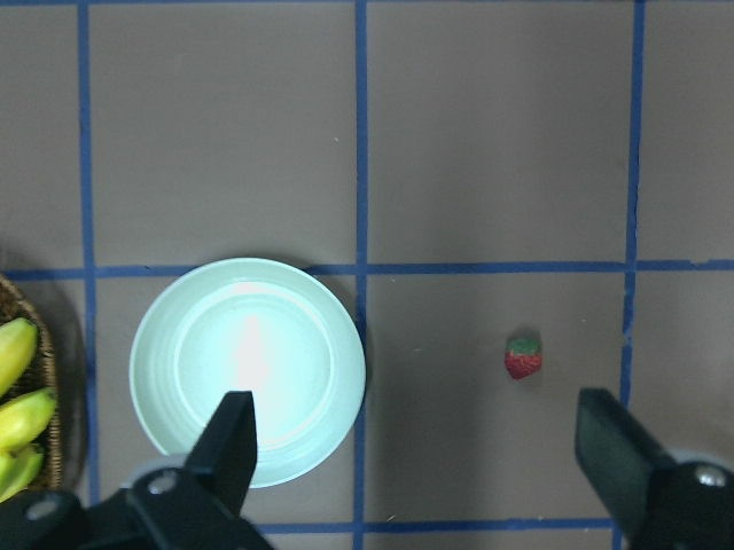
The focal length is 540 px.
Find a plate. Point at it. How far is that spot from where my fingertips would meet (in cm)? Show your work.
Where the fingertips would meet: pixel (414, 403), depth ≈ 15.9 cm
Plate: pixel (243, 323), depth ≈ 46.5 cm
Ahead = object depth - fingertip depth = 46.5 - 15.9 = 30.6 cm
Right of the fingertips ≈ -12.6 cm
Down from the fingertips ≈ 0.5 cm
Distance = √(ahead² + right² + down²) = √(30.6² + (-12.6)² + 0.5²) = 33.1 cm
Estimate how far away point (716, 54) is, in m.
0.460
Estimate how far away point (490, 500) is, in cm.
49.1
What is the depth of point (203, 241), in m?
0.465
